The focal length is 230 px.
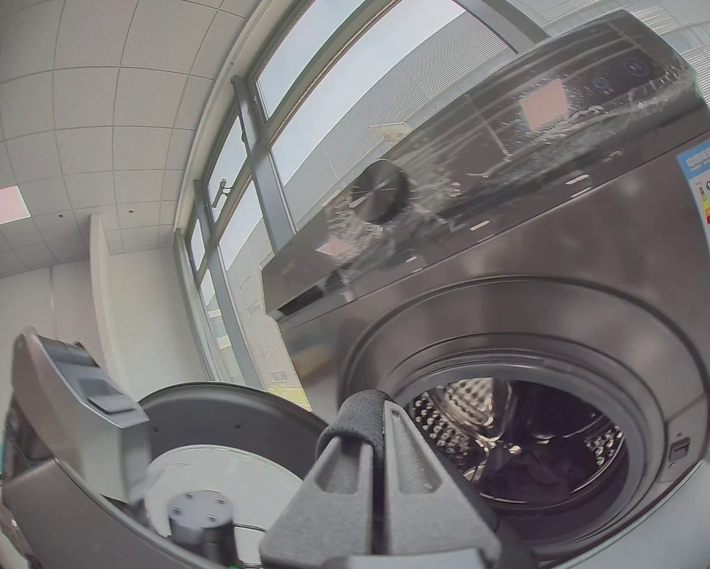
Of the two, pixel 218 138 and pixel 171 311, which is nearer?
pixel 218 138

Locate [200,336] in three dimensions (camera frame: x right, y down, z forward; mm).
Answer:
(-2247, 754, 3025)

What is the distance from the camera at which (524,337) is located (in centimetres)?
15.7

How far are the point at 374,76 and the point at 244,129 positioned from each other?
108.7cm

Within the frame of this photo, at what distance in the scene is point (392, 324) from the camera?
0.237m

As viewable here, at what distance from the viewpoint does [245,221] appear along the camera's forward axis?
1.961m

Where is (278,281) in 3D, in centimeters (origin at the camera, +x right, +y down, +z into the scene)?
(-11.9, -0.5, 35.6)

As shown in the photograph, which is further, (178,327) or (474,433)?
(178,327)

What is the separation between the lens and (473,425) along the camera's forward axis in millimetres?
484

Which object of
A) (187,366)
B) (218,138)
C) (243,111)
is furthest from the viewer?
(187,366)

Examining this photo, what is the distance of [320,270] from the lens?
0.898 ft

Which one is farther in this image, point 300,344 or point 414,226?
point 300,344

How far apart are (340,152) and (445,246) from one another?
45.93 inches

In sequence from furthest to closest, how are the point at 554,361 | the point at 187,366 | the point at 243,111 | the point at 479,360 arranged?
the point at 187,366, the point at 243,111, the point at 479,360, the point at 554,361

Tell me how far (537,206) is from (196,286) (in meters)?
4.112

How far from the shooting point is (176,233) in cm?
333.8

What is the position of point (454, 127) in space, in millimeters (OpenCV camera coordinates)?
(79, -127, 155)

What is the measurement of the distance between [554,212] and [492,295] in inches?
3.04

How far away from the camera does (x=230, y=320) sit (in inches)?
93.23

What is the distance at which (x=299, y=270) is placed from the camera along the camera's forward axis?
310 millimetres

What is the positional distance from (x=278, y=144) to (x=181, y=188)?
2.057m

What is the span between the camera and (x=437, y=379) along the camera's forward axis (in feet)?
0.689

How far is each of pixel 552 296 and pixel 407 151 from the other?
171 millimetres
